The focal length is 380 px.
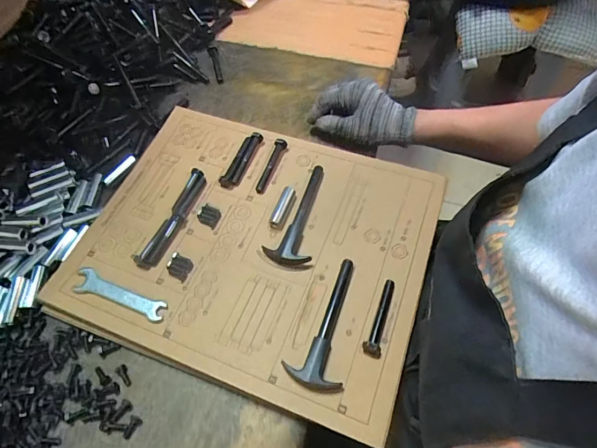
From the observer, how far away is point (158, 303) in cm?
38.7

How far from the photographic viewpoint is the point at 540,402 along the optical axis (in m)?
0.185

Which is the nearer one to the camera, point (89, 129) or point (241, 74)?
point (89, 129)

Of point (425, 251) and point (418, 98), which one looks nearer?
point (425, 251)

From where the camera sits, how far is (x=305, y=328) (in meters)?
0.376

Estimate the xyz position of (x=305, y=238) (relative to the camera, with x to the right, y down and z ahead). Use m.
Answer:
(0.007, 0.016, 0.420)

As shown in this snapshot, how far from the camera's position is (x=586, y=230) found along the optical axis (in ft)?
0.656

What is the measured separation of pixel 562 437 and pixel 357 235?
0.874 feet

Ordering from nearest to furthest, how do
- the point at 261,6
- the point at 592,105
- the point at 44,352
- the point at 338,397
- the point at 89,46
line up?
the point at 592,105
the point at 338,397
the point at 44,352
the point at 89,46
the point at 261,6

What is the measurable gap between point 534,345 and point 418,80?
1.180m

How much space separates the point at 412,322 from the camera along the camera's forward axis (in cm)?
37.6

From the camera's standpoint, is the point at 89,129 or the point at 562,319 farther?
the point at 89,129

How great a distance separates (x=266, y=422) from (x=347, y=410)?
0.257 feet

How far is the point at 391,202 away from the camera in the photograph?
43.6 centimetres

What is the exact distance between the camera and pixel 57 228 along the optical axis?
44.0 cm

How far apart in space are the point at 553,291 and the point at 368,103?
0.316m

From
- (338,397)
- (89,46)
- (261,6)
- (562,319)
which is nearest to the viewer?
(562,319)

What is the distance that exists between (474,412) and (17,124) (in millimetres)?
546

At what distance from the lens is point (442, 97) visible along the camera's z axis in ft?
3.982

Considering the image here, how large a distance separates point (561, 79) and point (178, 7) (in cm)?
96.2

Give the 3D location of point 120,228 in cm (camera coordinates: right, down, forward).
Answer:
(-19.8, 0.4, 42.8)

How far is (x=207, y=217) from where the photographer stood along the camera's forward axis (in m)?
0.429

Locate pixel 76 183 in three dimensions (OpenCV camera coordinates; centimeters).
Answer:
(-26.7, -4.9, 46.3)
